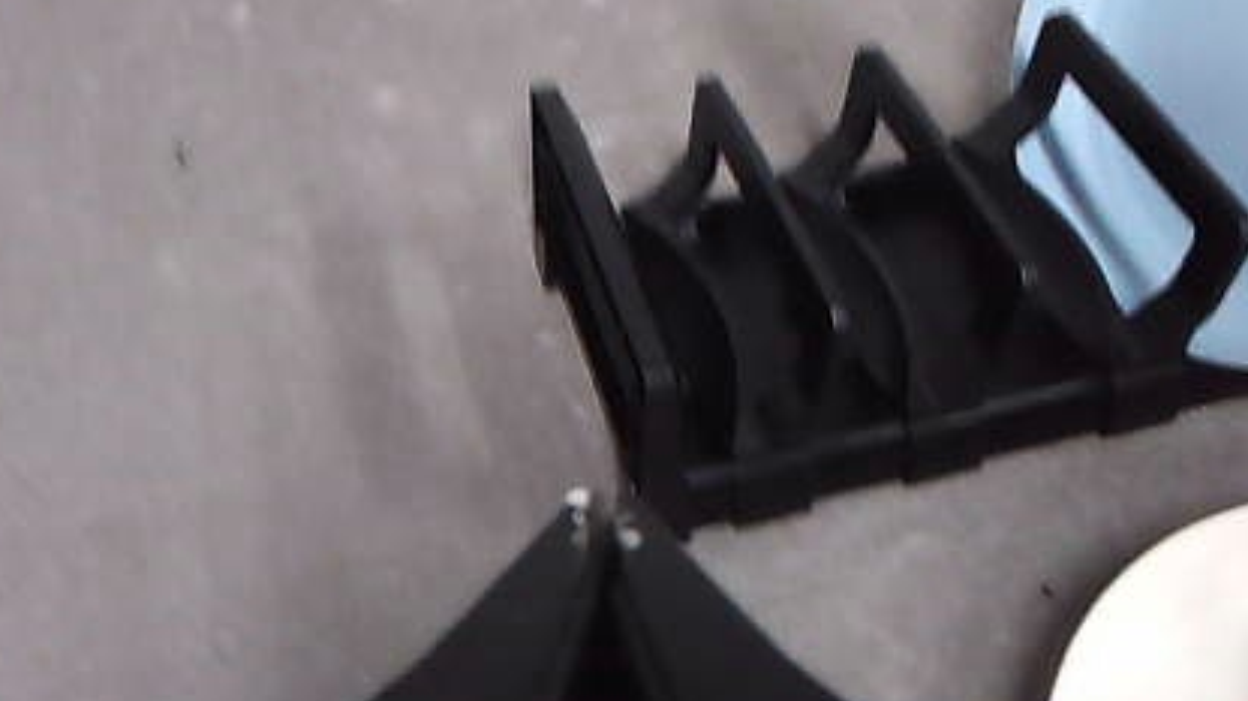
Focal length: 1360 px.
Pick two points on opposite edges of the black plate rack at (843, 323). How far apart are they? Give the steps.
Real size ≈ 18.7 cm
Edges: (575, 321), (1206, 168)
Size in pixels = √((1206 - 575)² + (321 - 168)²) = 649 px
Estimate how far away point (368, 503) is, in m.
0.400
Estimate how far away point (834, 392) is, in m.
0.407
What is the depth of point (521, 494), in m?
0.402
